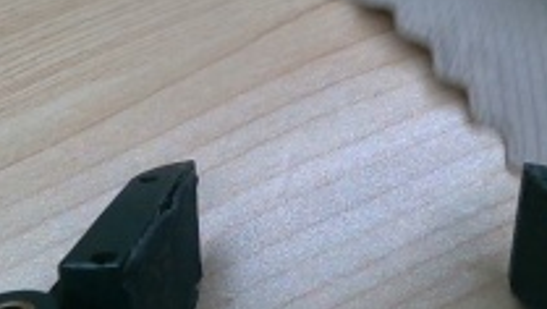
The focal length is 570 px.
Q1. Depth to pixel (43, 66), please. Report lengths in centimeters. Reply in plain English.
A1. I'd estimate 13 centimetres.

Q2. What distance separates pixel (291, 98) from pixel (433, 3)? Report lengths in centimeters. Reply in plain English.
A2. The distance is about 4 centimetres.

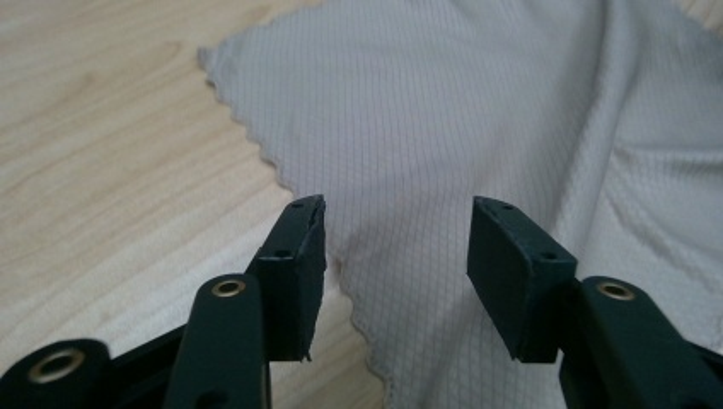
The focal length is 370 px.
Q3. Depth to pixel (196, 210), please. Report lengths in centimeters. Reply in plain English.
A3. I'd estimate 14 centimetres.

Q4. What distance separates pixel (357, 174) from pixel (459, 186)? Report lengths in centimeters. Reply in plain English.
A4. The distance is about 4 centimetres.

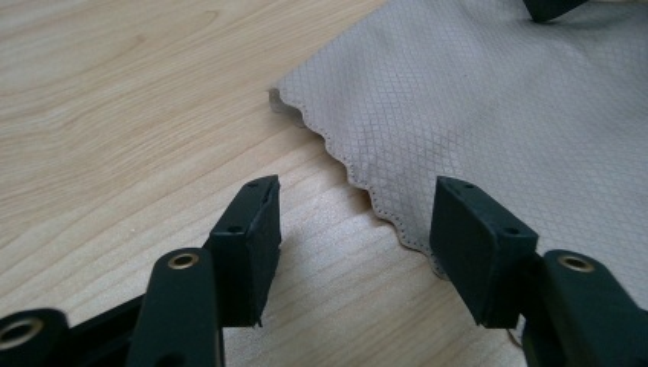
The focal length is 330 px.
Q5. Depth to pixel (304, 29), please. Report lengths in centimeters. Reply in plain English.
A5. I'd estimate 17 centimetres.

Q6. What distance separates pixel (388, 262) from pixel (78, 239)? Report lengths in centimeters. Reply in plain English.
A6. The distance is about 11 centimetres.

